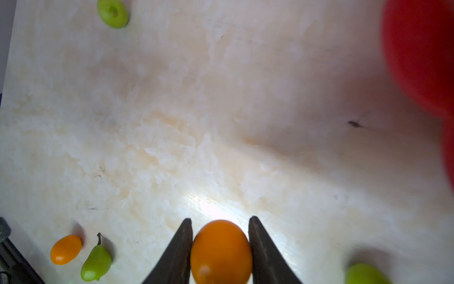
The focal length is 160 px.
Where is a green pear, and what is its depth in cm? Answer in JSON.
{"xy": [98, 262], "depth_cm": 20.5}
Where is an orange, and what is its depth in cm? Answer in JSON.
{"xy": [221, 255], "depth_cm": 7.4}
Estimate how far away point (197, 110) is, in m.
0.17
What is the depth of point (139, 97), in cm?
19.8
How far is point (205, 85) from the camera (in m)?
0.17
